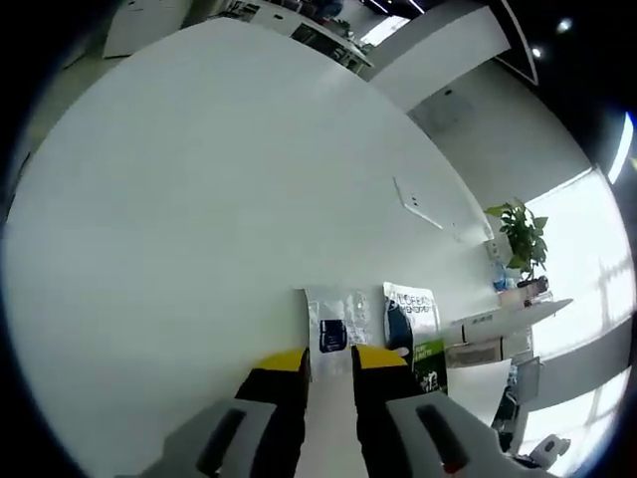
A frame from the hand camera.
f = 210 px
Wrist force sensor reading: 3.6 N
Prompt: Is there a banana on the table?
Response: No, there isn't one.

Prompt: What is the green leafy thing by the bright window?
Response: It is a potted plant.

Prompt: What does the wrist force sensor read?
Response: The wrist force sensor reads 3.6 N.

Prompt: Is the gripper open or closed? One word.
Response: Open

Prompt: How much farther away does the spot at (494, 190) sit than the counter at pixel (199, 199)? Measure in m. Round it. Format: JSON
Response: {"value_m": 1.66}

